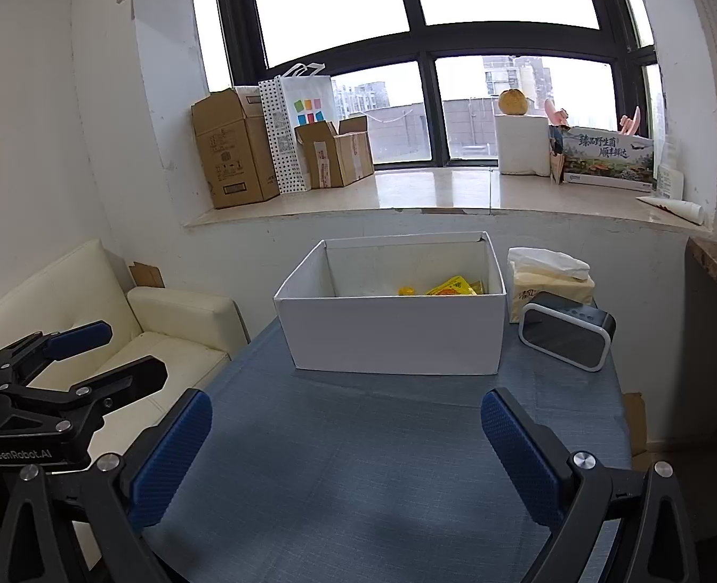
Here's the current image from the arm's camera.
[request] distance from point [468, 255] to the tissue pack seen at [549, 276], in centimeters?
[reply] Approximately 14.5cm.
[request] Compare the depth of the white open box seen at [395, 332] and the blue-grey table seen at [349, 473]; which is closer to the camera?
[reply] The blue-grey table, by the look of it.
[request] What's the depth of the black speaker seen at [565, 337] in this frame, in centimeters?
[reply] Roughly 36.3cm from the viewpoint.
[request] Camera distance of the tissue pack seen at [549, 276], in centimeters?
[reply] Close to 41.8cm.
